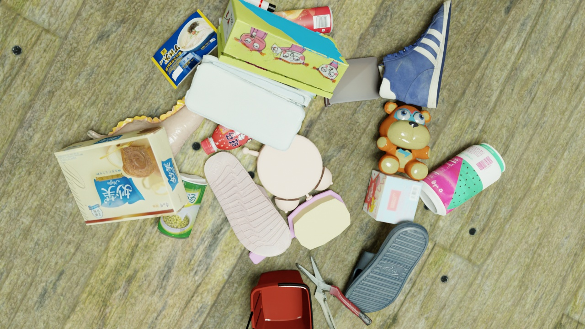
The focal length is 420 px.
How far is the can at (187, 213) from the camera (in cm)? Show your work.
Edges: (194, 174), (171, 237)
True size across the view ~ 13.2 cm
Apparent size = sqrt((194 - 171)**2 + (237 - 174)**2) = 67 px
Distance = focal length * true size / apparent size = 420 * 13.2 / 67 = 82.7 cm
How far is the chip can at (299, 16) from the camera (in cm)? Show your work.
Edges: (274, 13), (332, 13)
True size across the view ~ 11.4 cm
Apparent size = 332 - 274 = 58 px
Distance = focal length * true size / apparent size = 420 * 11.4 / 58 = 82.6 cm
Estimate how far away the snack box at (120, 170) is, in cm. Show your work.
Edges: (70, 190), (178, 169)
True size across the view ~ 20.1 cm
Apparent size = sqrt((178 - 70)**2 + (190 - 169)**2) = 110 px
Distance = focal length * true size / apparent size = 420 * 20.1 / 110 = 76.7 cm
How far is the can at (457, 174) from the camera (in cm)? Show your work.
Edges: (424, 203), (498, 153)
True size across the view ~ 18.8 cm
Apparent size = sqrt((498 - 424)**2 + (203 - 153)**2) = 89 px
Distance = focal length * true size / apparent size = 420 * 18.8 / 89 = 88.7 cm
